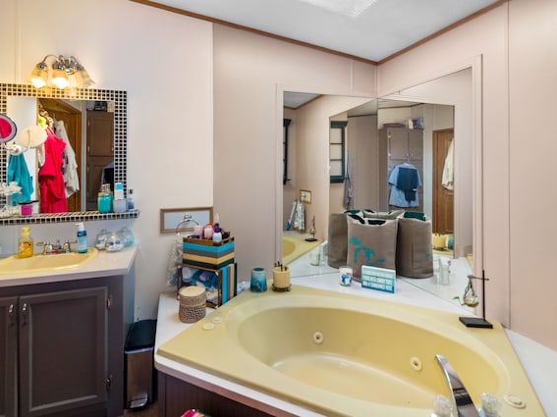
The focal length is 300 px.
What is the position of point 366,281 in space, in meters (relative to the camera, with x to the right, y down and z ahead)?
(0.62, 0.51, 2.14)

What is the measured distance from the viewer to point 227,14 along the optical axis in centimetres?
198

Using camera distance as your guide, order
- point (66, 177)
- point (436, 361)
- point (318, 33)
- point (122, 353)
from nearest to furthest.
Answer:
point (436, 361) < point (122, 353) < point (66, 177) < point (318, 33)

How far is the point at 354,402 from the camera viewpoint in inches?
41.5

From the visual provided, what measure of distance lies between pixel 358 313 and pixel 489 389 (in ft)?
2.27

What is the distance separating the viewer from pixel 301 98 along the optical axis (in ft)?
7.75

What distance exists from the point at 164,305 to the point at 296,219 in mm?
1143

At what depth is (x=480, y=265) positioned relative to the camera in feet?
5.81

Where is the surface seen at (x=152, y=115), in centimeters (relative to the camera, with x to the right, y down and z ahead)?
(-83, -62, 195)

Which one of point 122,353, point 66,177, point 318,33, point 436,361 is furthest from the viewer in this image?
point 318,33

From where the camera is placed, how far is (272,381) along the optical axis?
44.9 inches

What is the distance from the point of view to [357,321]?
73.0 inches

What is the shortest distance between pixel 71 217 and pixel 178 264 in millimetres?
708

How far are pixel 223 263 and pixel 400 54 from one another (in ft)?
6.77

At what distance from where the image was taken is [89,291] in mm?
1430

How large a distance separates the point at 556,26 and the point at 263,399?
206 centimetres

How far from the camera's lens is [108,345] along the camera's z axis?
4.82ft

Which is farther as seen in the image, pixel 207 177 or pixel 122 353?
pixel 207 177

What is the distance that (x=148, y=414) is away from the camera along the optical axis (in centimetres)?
157

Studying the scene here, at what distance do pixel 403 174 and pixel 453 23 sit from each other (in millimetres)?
1000

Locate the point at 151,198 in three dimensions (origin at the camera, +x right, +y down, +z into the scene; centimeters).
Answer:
(-85, -7, 197)

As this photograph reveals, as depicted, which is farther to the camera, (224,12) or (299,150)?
(299,150)

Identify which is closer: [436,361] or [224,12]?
[436,361]
